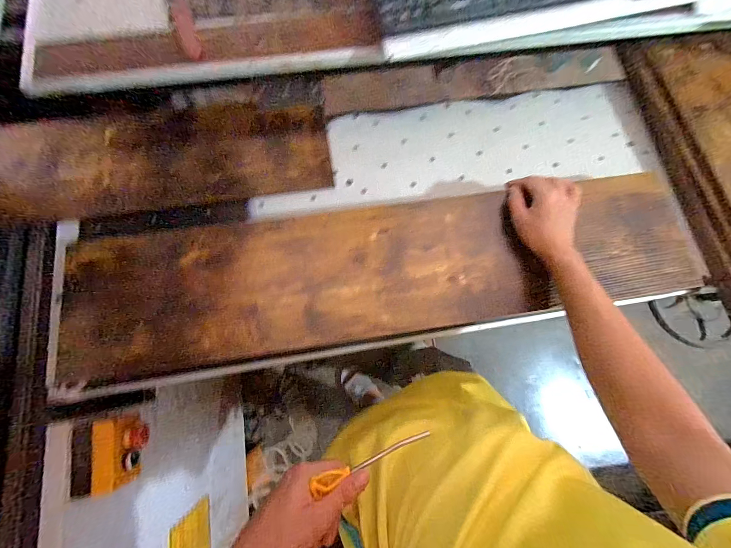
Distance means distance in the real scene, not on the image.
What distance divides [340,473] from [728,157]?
859mm

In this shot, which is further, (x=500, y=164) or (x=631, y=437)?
(x=500, y=164)

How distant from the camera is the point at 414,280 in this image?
50.4 centimetres

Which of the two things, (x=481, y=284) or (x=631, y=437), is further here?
(x=481, y=284)

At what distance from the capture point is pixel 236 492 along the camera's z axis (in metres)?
1.004

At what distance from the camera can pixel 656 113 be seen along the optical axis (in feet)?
2.003

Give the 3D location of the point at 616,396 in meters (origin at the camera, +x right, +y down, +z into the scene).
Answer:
(0.300, 0.146, 0.372)

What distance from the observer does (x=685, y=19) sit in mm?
582

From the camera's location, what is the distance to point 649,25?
22.64 inches

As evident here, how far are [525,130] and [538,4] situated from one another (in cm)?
20.5

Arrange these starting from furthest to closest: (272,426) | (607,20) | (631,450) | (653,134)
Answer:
(272,426)
(653,134)
(607,20)
(631,450)

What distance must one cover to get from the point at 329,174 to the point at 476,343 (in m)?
1.128

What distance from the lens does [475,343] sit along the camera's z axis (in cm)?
143.1

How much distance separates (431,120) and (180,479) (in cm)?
102.3

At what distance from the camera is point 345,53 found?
562 mm

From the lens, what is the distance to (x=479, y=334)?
142.5cm

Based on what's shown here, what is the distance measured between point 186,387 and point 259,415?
0.498 metres

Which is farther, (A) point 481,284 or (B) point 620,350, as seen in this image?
(A) point 481,284

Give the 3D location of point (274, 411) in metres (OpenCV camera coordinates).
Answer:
(-0.379, 0.572, 1.298)

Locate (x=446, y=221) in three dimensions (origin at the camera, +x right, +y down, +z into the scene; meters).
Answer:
(0.137, -0.089, 0.524)

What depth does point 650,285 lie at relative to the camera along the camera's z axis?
0.519m

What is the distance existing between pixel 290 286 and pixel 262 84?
40.9cm

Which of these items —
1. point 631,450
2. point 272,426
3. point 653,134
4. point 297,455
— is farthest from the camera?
point 272,426
